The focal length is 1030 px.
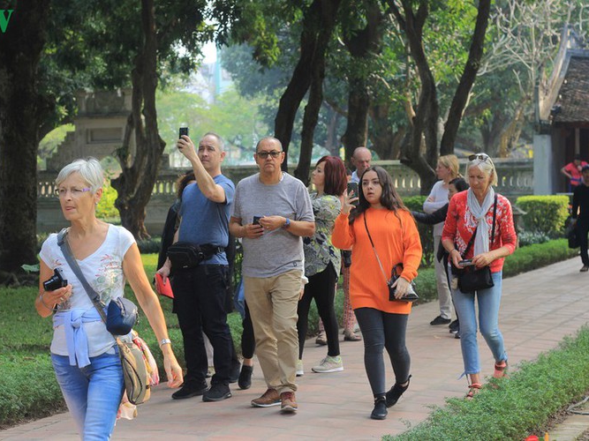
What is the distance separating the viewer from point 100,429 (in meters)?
4.26

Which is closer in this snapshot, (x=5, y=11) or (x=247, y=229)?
(x=247, y=229)

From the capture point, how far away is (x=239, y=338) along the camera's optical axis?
31.7 feet

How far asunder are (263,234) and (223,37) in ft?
47.0

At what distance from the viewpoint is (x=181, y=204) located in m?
7.84

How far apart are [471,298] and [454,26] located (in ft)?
63.0

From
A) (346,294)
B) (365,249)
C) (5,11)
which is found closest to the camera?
(365,249)

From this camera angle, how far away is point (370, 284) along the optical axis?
22.4 feet

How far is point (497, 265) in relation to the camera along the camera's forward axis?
7.31 meters

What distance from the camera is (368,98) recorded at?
844 inches

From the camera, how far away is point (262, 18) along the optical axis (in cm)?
2288

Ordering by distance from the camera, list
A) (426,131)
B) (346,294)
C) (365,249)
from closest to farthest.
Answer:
(365,249)
(346,294)
(426,131)

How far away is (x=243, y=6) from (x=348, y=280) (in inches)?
484

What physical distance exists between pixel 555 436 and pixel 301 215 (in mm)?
2272

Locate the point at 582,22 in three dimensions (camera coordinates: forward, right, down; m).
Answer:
(38.23, 10.62, -7.31)

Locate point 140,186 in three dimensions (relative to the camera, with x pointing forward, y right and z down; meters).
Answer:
(22.94, -3.41, -0.76)

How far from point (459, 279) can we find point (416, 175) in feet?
73.2

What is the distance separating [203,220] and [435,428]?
268cm

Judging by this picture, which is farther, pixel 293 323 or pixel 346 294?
pixel 346 294

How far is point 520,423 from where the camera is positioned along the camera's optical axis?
20.6ft

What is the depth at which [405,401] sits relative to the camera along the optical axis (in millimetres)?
7418

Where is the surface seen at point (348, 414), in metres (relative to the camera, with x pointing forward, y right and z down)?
(7.00, 0.36, 1.32)

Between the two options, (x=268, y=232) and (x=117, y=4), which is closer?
(x=268, y=232)
